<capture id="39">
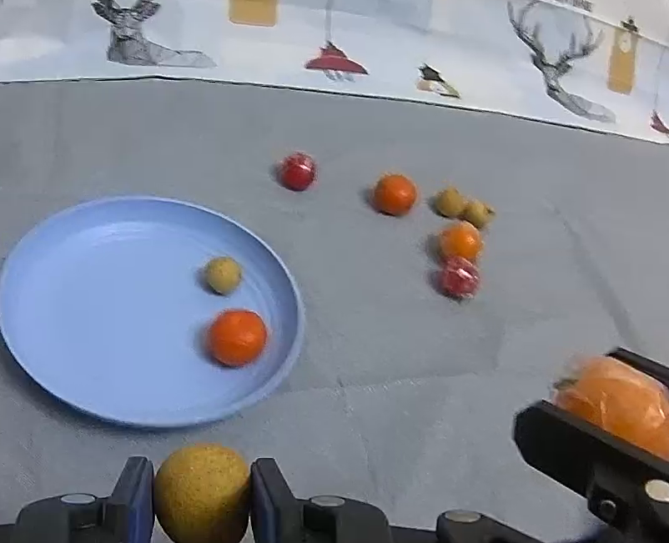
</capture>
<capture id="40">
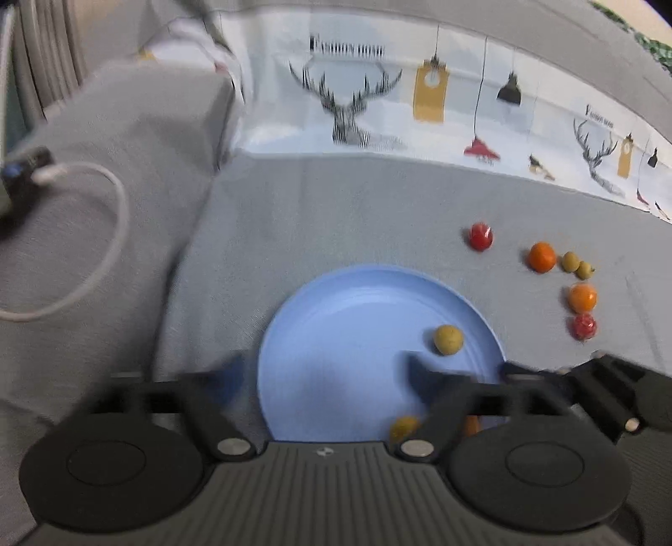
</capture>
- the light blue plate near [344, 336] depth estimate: 25.3 centimeters
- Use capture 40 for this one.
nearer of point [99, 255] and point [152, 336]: point [99, 255]
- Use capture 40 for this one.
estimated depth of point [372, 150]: 45.8 centimeters
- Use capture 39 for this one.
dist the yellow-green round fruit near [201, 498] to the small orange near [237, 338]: 26.0 centimeters
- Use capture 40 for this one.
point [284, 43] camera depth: 39.5 centimeters
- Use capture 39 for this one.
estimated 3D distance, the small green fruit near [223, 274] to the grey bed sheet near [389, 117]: 35.2 centimeters
